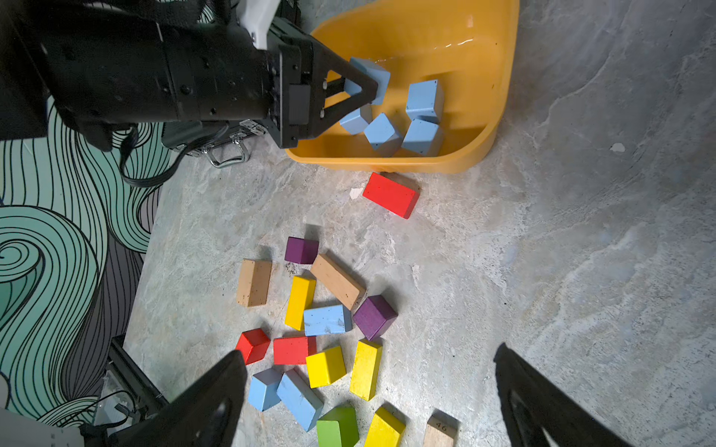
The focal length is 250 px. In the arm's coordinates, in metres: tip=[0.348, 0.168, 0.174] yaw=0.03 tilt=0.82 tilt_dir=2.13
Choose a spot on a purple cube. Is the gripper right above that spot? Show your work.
Purple cube: at (374, 317)
Going straight down, the gripper lands at: (450, 314)
Error right in the image ≈ -0.068 m
Error up in the image ≈ -0.004 m
Image right, in the arm's axes = (cos(yaw), sin(yaw)) = (cos(0.03), sin(0.03)) = (1.000, 0.030)
Image up, in the arm's axes = (-sin(yaw), cos(yaw)) = (-0.030, 1.000)
Move = error right × image right + error up × image up = -0.068 × (1.000, 0.030) + (-0.004) × (-0.030, 1.000) = (-0.068, -0.006) m
Target = tip + move = (0.348, 0.168) + (-0.068, -0.006) = (0.280, 0.162) m
Distance to move = √((-0.068)² + (-0.006)²) = 0.068 m
Lined up (within 0.02 m)? 0.068 ≥ 0.02, so no
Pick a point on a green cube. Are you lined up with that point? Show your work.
Green cube: at (336, 427)
Going straight down, the gripper lands at: (450, 314)
Error right in the image ≈ -0.113 m
Error up in the image ≈ -0.106 m
Image right, in the arm's axes = (cos(yaw), sin(yaw)) = (cos(0.03), sin(0.03)) = (1.000, 0.030)
Image up, in the arm's axes = (-sin(yaw), cos(yaw)) = (-0.030, 1.000)
Move = error right × image right + error up × image up = -0.113 × (1.000, 0.030) + (-0.106) × (-0.030, 1.000) = (-0.110, -0.109) m
Target = tip + move = (0.348, 0.168) + (-0.110, -0.109) = (0.238, 0.059) m
Distance to move = √((-0.110)² + (-0.109)²) = 0.155 m
Lined up (within 0.02 m)? 0.155 ≥ 0.02, so no
